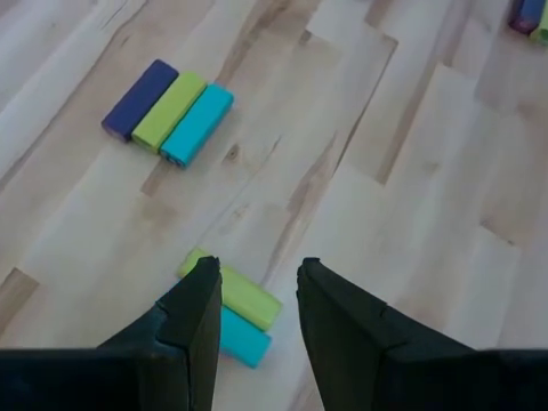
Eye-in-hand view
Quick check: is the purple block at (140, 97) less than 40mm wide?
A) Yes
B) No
A)
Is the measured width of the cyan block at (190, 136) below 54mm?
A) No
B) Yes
B)
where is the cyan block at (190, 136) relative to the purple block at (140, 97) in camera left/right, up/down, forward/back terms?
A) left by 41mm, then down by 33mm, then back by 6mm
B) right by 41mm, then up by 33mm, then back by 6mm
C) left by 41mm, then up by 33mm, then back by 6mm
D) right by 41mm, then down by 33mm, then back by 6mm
D)
